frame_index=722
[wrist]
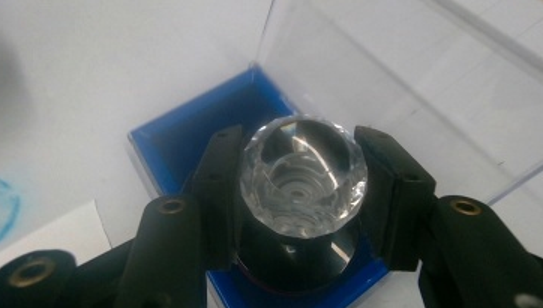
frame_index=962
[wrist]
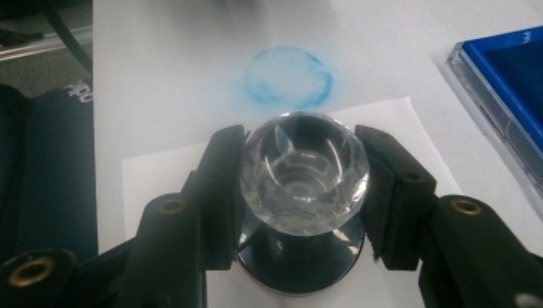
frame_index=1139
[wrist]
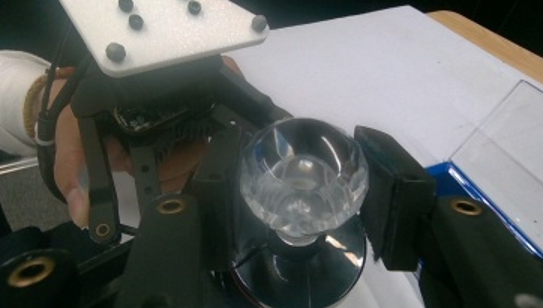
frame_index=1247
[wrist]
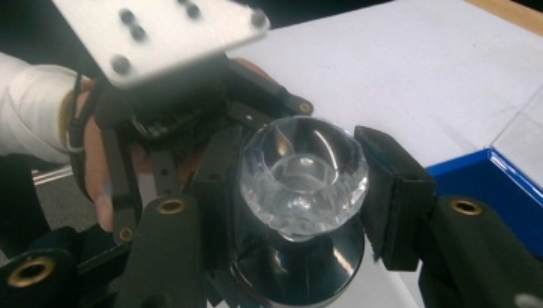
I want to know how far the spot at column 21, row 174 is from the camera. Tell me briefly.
I'd estimate 385 mm.

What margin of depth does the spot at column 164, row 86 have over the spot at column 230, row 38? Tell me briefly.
Roughly 33 mm farther from the camera.

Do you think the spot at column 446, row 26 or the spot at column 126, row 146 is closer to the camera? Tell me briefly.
The spot at column 126, row 146.

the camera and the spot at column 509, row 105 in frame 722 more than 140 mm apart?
Yep.

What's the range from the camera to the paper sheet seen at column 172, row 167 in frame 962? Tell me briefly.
About 156 mm.

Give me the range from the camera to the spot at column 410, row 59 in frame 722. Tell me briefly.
It's 217 mm away.

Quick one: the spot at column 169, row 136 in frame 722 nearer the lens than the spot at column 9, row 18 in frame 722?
Yep.

